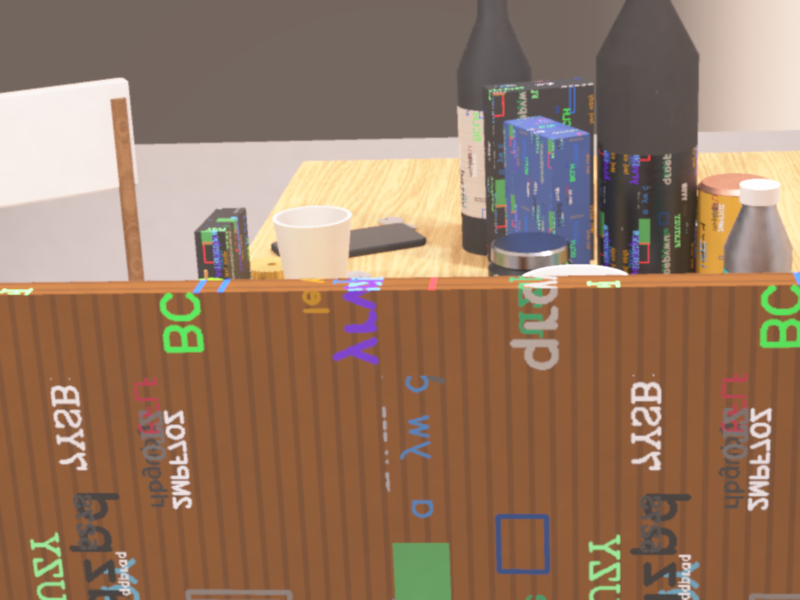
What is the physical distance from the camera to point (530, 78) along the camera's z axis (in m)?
1.578

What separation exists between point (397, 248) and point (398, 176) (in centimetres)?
31.2

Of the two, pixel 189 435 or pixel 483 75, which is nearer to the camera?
pixel 189 435

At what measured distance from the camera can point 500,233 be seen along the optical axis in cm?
155.5

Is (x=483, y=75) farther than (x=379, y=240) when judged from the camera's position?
No

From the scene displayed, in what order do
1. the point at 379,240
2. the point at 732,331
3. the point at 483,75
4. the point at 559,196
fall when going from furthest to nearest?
1. the point at 379,240
2. the point at 483,75
3. the point at 559,196
4. the point at 732,331

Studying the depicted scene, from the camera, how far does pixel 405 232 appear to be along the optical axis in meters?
1.680

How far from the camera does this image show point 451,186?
6.185ft

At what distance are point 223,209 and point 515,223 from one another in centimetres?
27.9

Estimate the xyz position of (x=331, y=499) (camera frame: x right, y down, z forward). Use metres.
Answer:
(-0.036, 0.105, 0.830)

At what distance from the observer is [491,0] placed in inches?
61.10

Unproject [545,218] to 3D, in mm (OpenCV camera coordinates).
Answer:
(127, -71, 1380)

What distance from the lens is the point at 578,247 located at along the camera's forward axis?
1388 mm

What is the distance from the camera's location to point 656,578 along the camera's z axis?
82.7 centimetres

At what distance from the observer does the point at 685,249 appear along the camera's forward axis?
1.384 metres

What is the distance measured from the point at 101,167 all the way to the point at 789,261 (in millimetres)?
1698

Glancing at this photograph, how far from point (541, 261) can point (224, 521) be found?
19.27 inches

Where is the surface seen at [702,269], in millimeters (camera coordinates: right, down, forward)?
(266, -27, 1393)

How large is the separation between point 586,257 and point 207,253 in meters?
0.342

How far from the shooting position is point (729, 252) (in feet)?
3.979

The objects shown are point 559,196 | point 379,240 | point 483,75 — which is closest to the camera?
point 559,196

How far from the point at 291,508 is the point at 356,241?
2.757ft

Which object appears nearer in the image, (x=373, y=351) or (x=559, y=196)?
(x=373, y=351)
